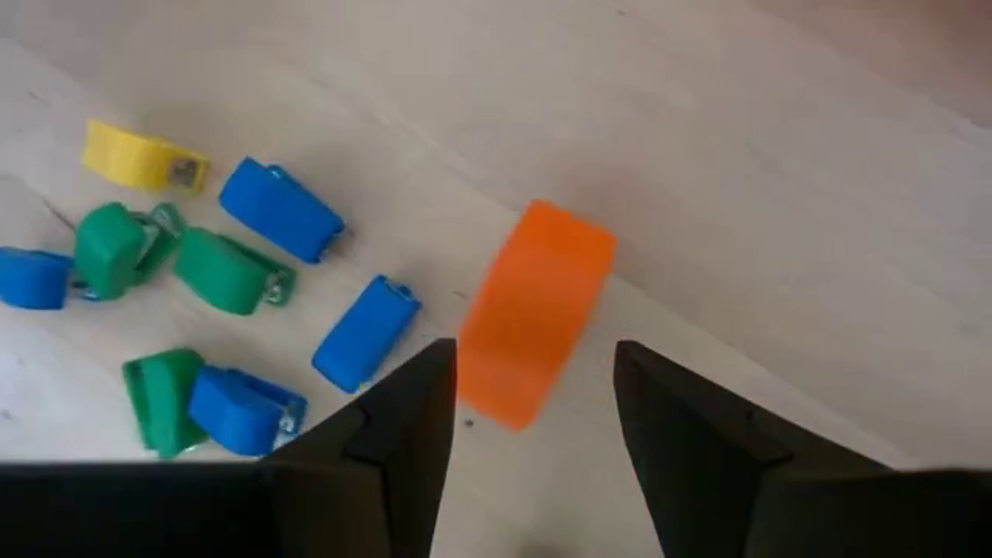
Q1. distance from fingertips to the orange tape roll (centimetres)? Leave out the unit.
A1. 1.2

